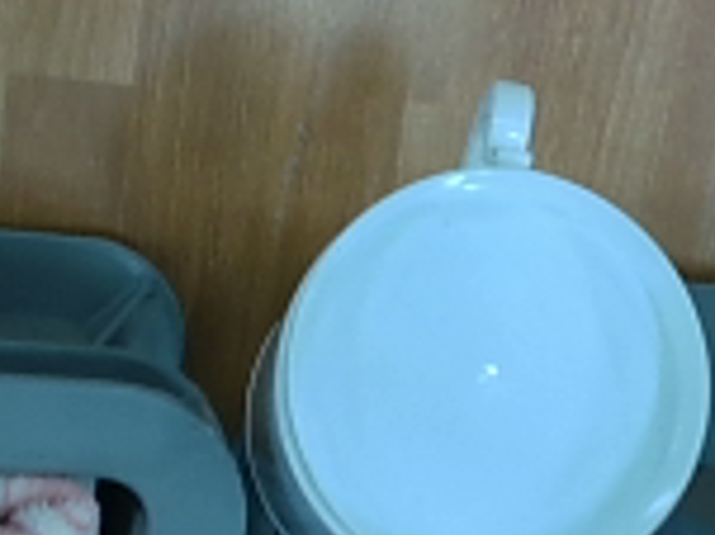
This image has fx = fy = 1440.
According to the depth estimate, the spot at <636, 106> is 36.2 cm from the camera.
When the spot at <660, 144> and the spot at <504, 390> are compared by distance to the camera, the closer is the spot at <504, 390>.
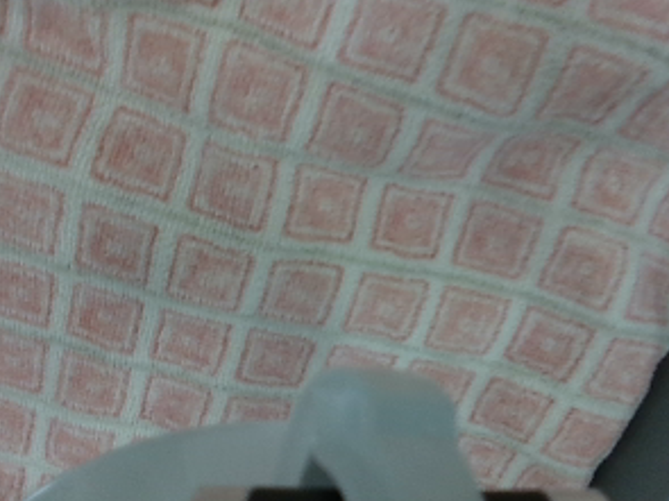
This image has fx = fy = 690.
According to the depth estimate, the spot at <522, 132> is 15.5 cm from the camera.
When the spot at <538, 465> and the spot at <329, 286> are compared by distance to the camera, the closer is the spot at <329, 286>.
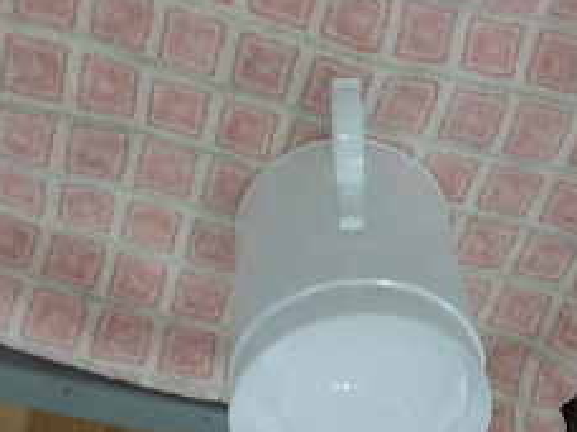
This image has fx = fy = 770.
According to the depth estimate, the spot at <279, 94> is 23.4 cm from the camera.
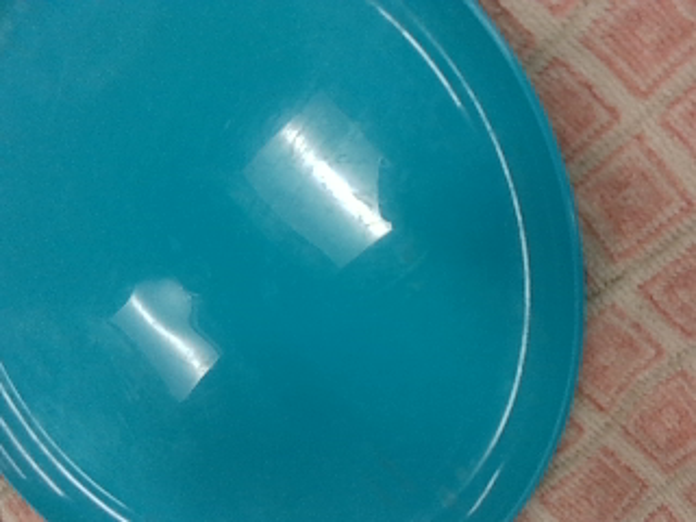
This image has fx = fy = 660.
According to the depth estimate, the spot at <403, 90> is 13.3 cm from the camera.
